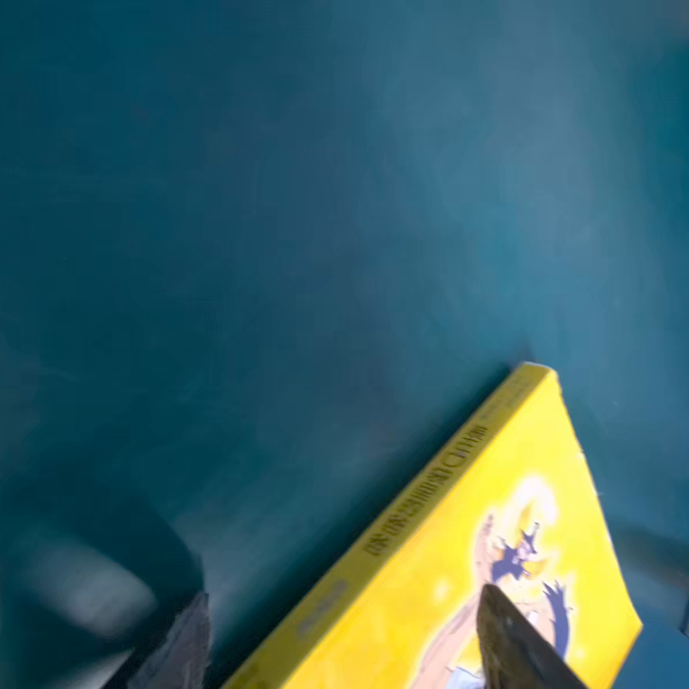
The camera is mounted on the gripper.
Query: How much do the fingers need to go left or right to get in line with the yellow book at (x=485, y=537)? Report lengths in mm. Tell me briefly.
Result: About 48 mm right, I think.
Query: What forward advance puts the fingertips level with the yellow book at (x=485, y=537)? Report lengths in mm. Tell me briefly.
Result: About 30 mm, forward only.
